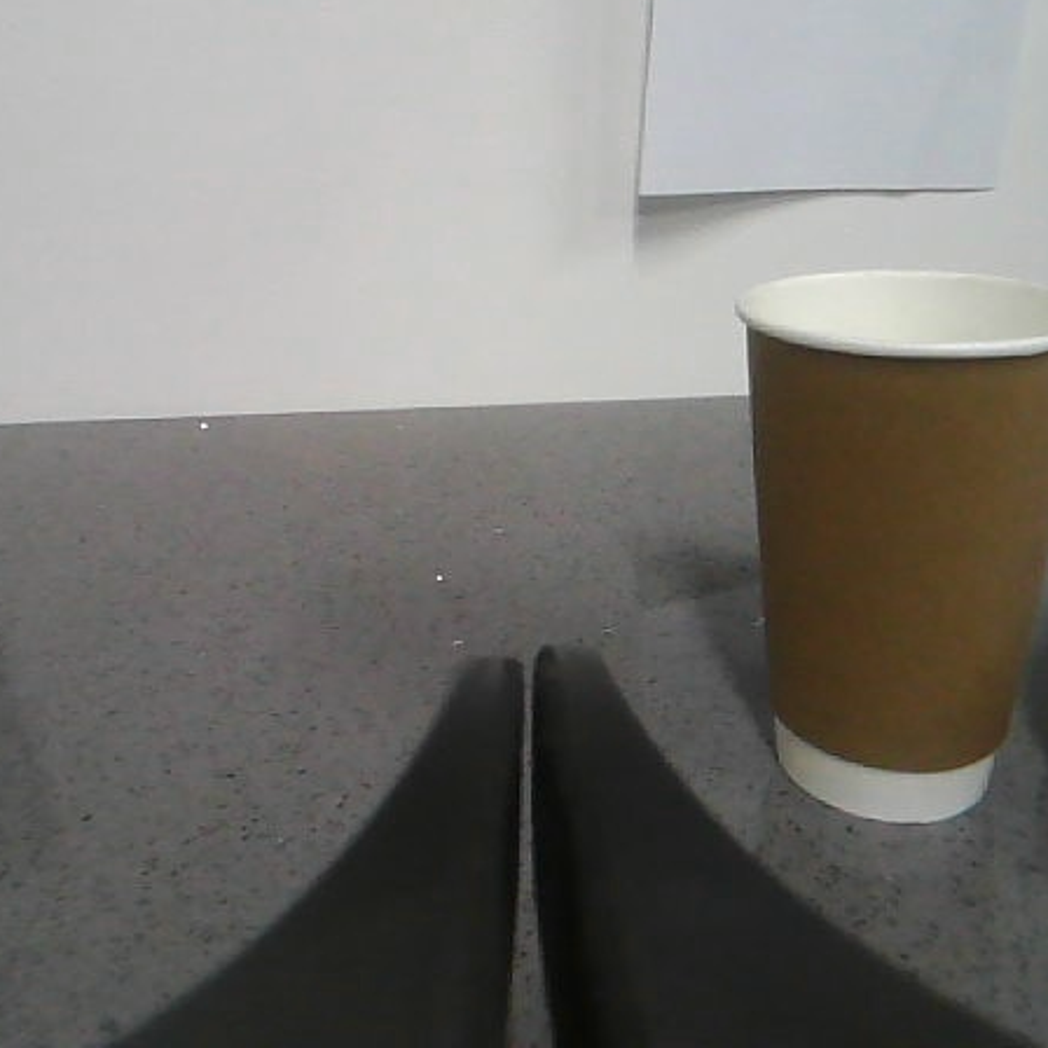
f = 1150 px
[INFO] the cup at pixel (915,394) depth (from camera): 10 in.
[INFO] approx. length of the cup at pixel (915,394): 6 in.
